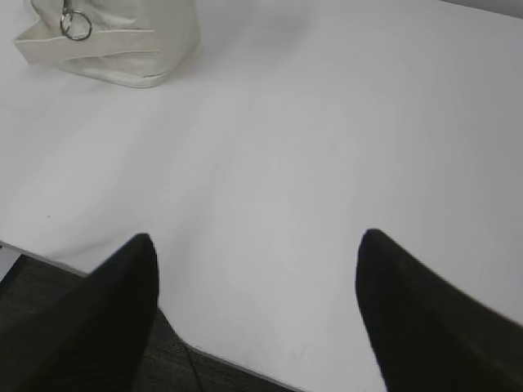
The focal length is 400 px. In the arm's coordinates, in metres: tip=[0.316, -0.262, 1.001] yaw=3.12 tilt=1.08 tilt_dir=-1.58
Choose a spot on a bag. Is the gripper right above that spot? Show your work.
Bag: pixel (126, 42)
Going straight down, the gripper lands: below the image
Gap right in the image ≈ -0.139 m
Gap up in the image ≈ 0.326 m
Image right, in the arm's axes = (cos(yaw), sin(yaw)) = (cos(3.12), sin(3.12)) = (-1.000, 0.022)
Image up, in the arm's axes = (-sin(yaw), cos(yaw)) = (-0.022, -1.000)
Move = gap right × image right + gap up × image up = -0.139 × (-1.000, 0.022) + 0.326 × (-0.022, -1.000) = (0.132, -0.329) m
Target = tip + move = (0.316, -0.262) + (0.132, -0.329) = (0.448, -0.591) m
Distance to move = √(0.132² + (-0.329)²) = 0.354 m
Lined up (within 0.02 m)? 0.354 ≥ 0.02, so no
